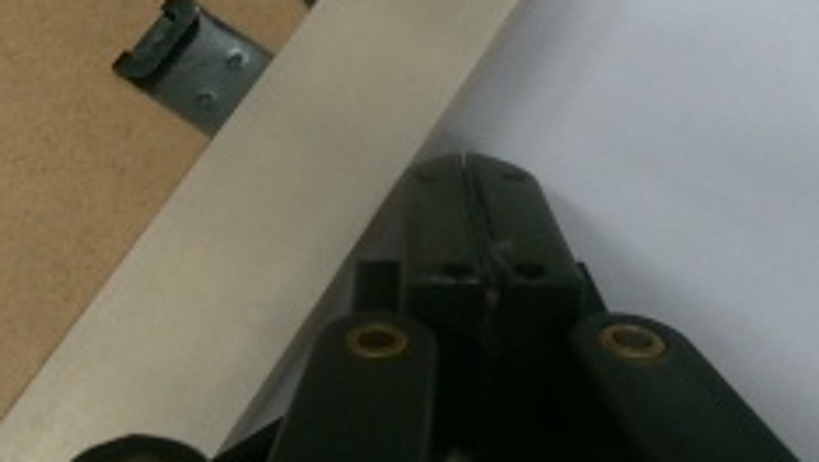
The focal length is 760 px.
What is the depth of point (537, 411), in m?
0.078
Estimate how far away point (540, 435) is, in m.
0.078
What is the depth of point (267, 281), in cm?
10.6
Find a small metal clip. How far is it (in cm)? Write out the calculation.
Pixel: (187, 61)
Opposite edges: (164, 102), (220, 21)
Size in the image = sqrt((220 - 164)**2 + (102 - 21)**2) = 98 px
Actual size ~ 1.8 cm
Depth = focal length * actual size / size in the image = 760 * 1.8 / 98 = 14.0 cm
